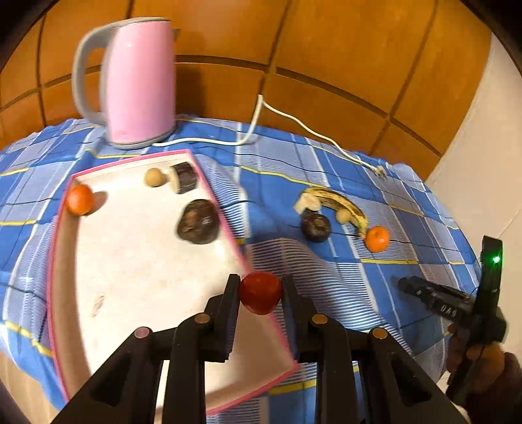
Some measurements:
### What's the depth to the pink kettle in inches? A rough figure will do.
Roughly 8 inches

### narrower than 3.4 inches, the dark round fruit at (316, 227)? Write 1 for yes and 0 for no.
1

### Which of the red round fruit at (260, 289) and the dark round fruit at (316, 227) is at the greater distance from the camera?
The dark round fruit

